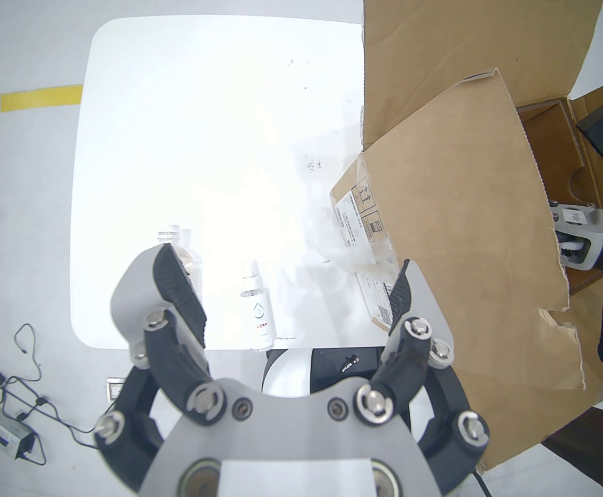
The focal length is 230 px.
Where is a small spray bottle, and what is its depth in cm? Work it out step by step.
Pixel: (256, 309)
Opposite edges: (245, 263), (264, 350)
Size in the image = √((264 − 245)² + (350 − 263)²) = 89 px
Physical size ≈ 13.6 cm
Distance from the camera = focal length × physical size ÷ size in the image = 230 × 13.6 ÷ 89 = 35.1 cm
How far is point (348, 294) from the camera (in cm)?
39.0
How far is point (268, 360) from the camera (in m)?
0.813
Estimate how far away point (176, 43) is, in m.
0.375
